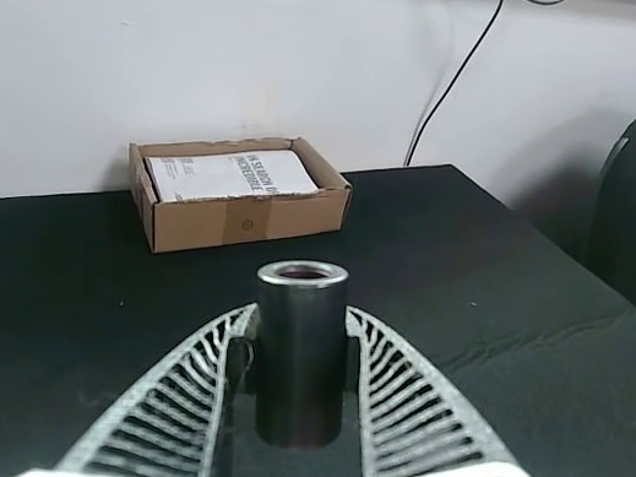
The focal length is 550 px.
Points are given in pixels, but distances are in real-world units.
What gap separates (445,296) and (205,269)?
0.714 feet

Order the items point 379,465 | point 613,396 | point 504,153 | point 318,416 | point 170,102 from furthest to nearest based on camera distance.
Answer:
point 504,153 → point 170,102 → point 613,396 → point 318,416 → point 379,465

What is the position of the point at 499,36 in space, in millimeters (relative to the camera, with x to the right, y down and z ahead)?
(226, -252, 697)

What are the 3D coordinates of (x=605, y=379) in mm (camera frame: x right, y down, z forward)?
(229, 112, 448)

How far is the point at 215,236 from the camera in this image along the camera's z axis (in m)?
0.498

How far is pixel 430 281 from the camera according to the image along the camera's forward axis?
20.71 inches

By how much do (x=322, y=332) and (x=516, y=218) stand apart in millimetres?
590

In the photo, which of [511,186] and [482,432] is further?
[511,186]

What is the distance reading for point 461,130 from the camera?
753 mm

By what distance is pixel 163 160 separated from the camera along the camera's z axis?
1.742 feet

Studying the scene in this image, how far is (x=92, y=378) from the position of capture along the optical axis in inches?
14.50

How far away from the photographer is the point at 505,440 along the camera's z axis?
1.255 feet

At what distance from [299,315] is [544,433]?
33.9cm

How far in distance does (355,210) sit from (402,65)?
18.3 cm

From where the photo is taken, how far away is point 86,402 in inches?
13.86

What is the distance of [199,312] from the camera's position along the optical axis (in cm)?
43.6

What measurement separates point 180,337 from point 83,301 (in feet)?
0.275

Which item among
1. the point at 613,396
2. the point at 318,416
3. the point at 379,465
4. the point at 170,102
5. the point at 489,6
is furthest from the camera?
the point at 489,6

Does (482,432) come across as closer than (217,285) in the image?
Yes

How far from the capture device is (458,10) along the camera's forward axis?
64.7cm

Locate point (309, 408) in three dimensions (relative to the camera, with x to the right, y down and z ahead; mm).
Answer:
(-2, 38, 123)

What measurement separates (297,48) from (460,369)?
1.165 ft

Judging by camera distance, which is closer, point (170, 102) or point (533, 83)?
point (170, 102)
